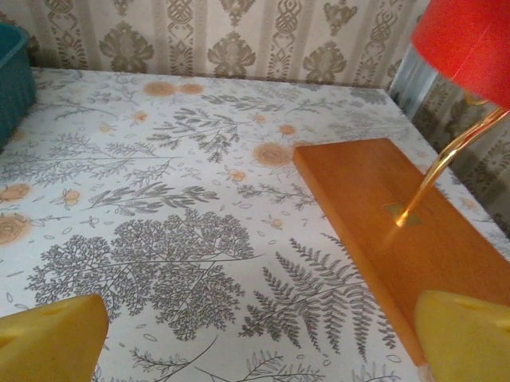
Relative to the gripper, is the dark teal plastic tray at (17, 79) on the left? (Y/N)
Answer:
Y
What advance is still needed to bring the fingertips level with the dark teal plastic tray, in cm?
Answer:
24.3 centimetres
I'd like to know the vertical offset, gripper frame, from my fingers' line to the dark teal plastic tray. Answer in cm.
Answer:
4.4 centimetres up
